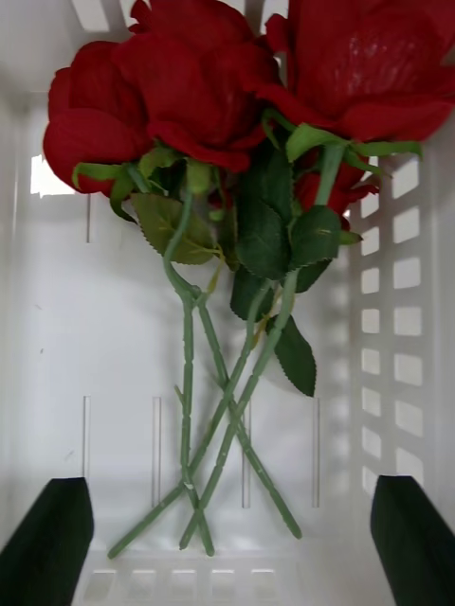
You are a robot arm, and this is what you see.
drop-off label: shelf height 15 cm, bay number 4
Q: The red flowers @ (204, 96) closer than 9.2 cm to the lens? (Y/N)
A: N
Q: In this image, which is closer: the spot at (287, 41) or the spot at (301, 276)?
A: the spot at (287, 41)
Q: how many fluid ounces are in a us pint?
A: 16 fluid ounces
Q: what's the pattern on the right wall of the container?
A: rows of rectangular holes
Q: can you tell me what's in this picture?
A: a few fake-looking red roses with green stems lying in a white plastic basket, with two dark gripper fingers at the bottom corners.
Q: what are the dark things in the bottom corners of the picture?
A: they look like the fingers of a gripper.
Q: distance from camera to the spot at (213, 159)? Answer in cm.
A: roughly 16.7 cm
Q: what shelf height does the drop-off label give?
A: the label gives a shelf height of 15 cm.
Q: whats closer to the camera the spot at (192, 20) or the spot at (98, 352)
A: the spot at (192, 20)
